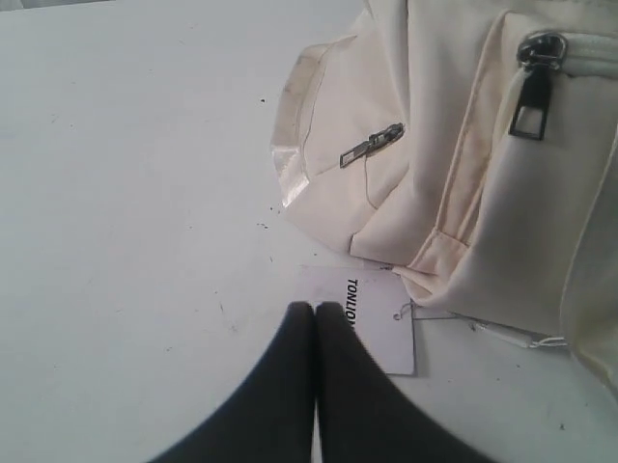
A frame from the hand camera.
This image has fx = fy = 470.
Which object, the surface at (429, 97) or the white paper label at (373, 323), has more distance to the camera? white paper label at (373, 323)
